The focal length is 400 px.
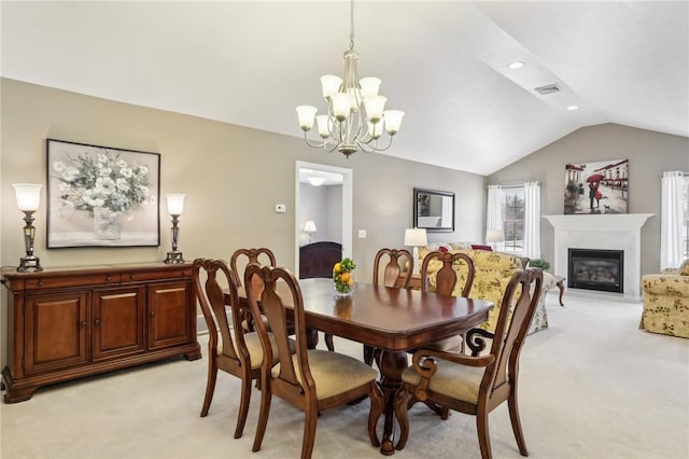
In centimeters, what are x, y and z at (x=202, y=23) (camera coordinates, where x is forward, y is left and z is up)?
(319, 112, 164)

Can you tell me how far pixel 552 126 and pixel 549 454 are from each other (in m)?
6.33

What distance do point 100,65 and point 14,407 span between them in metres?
2.62

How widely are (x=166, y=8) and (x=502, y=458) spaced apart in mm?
3658

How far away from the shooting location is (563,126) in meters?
7.22

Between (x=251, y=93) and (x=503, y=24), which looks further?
(x=251, y=93)

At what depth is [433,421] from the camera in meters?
2.49

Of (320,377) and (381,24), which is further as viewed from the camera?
(381,24)

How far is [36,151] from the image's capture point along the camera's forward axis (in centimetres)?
327

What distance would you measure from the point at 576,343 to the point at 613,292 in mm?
3614

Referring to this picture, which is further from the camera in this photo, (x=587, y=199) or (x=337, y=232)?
(x=337, y=232)

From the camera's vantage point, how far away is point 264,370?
7.04 ft

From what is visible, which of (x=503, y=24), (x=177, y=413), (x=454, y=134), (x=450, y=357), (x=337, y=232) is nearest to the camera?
(x=450, y=357)

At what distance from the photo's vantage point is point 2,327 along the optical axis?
10.4ft

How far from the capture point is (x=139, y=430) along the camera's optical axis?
2.38 m

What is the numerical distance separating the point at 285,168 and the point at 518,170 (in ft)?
17.9

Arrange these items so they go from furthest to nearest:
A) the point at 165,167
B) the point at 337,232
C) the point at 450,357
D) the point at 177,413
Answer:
1. the point at 337,232
2. the point at 165,167
3. the point at 177,413
4. the point at 450,357

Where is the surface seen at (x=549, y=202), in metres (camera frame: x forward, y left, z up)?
(7.95, -4.05, 0.54)

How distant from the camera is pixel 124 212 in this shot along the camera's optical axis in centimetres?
372

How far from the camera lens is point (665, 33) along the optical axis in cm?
291

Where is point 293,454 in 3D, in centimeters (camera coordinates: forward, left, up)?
(212, 27, -118)

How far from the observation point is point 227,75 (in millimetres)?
3857

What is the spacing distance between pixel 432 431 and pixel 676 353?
3095mm
